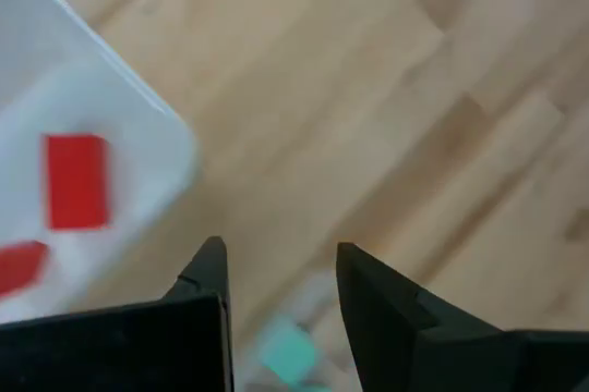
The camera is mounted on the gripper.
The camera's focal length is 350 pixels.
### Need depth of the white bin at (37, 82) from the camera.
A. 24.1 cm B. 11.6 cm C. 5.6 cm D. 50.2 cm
A

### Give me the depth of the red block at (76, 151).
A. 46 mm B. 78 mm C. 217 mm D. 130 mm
C

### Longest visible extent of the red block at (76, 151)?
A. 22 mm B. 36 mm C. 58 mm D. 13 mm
C

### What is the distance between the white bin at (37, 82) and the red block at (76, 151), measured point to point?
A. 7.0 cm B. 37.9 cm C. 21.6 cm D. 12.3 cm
A

